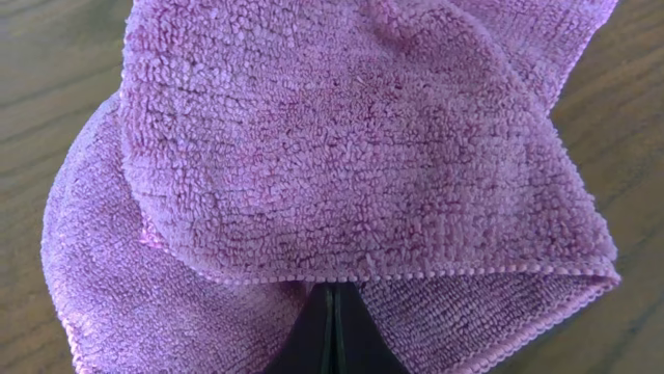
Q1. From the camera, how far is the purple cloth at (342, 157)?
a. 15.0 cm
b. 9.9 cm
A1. b

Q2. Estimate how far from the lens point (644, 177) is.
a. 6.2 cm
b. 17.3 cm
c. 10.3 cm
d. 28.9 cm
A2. c

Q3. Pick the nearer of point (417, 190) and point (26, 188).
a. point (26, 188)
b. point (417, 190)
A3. b

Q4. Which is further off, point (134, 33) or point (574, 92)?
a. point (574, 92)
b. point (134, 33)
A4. a

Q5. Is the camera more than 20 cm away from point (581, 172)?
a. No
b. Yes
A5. a

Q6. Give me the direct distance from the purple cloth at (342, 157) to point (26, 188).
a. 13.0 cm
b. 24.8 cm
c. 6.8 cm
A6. a

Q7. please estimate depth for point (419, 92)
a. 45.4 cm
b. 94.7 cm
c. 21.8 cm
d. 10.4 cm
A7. d

